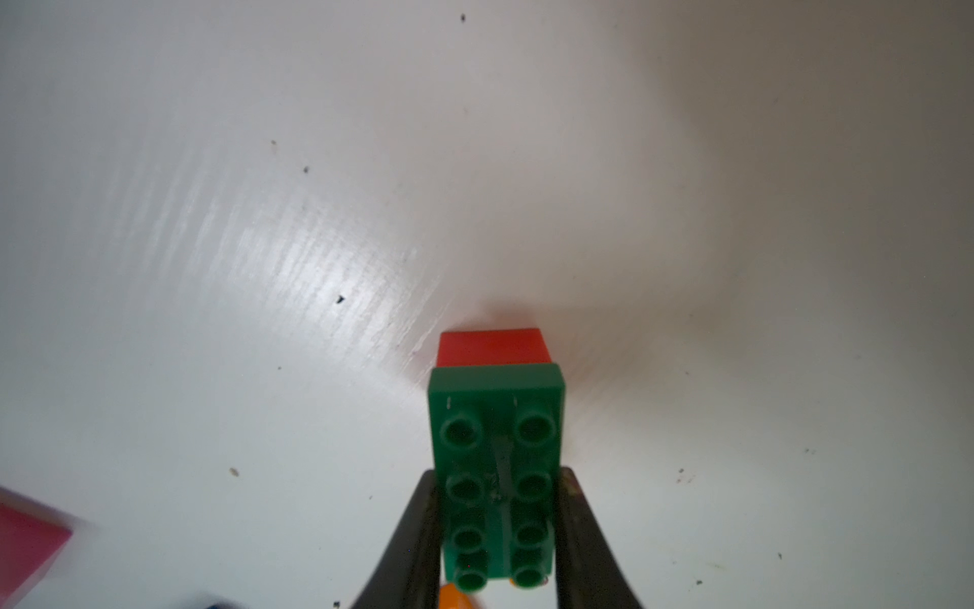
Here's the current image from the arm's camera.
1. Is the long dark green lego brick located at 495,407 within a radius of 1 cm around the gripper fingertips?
no
